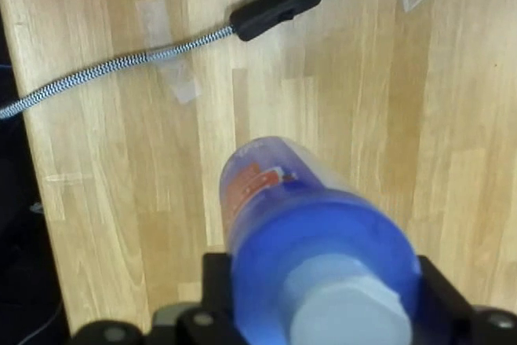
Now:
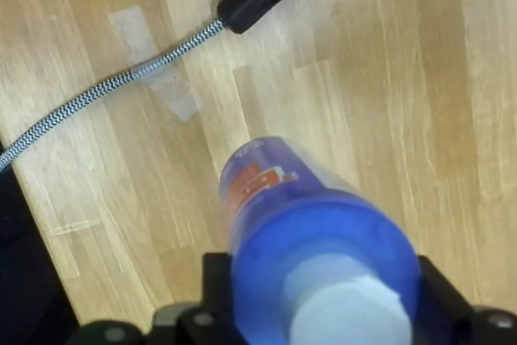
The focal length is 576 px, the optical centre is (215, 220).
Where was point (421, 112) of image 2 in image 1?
[379, 135]
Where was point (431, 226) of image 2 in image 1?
hidden
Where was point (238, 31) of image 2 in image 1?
[244, 39]
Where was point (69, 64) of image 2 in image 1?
[93, 36]
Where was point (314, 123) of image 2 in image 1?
[290, 127]
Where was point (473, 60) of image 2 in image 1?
[428, 101]
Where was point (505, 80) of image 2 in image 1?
[450, 122]
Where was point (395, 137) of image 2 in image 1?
[353, 152]
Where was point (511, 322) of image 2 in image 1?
on the gripper
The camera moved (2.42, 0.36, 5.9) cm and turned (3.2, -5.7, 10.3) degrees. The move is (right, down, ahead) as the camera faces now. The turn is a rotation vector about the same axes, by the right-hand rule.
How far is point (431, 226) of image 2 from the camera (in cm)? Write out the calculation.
Same point in image 1: hidden, so can't triangulate
Depth ~ 39.7 cm
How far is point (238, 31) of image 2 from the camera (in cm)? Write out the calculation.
Same point in image 1: (244, 39)
Lens distortion: small
Corrected for the turn = (244, 39) rotated by (-3.2, 5.7, -10.3) degrees = (271, 65)
Parallax in y = 65 - 31 = 34 px
Pixels from centre = 65 - 220 = -155 px
Depth = (focal length * move down - pixels from centre * move ahead) / parallax = (576 * 0.36 - (-155) * 5.9) / 34 = (207.36 - (-914.5)) / 34 = 1121.86 / 34 = 33.0 cm
